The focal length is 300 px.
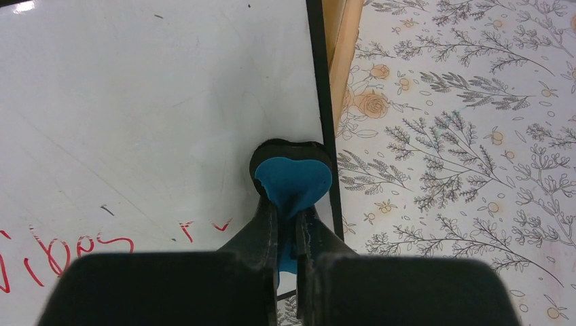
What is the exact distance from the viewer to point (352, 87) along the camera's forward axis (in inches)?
11.43

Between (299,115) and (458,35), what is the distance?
281 millimetres

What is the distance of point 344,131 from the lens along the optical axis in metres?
0.28

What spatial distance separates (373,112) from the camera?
282mm

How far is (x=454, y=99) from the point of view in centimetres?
28.6

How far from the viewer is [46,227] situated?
127 millimetres

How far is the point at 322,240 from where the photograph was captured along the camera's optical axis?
87mm

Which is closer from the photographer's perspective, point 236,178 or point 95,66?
point 95,66

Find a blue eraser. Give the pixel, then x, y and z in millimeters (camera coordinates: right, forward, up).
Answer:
(293, 185), at (1, 118, -7)

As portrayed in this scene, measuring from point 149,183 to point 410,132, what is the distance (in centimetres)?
23.3

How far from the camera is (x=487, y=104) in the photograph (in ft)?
0.93

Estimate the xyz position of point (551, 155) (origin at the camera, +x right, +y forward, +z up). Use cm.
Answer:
(24.0, 26.9, 1.1)

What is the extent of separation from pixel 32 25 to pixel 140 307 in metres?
0.10

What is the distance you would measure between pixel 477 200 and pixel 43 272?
12.13 inches

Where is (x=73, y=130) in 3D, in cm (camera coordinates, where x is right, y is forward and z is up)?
(-7.8, 10.4, 1.3)

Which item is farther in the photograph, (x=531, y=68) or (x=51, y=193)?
(x=531, y=68)

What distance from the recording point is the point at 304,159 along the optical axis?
11.8 cm

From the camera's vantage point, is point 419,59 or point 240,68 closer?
point 240,68
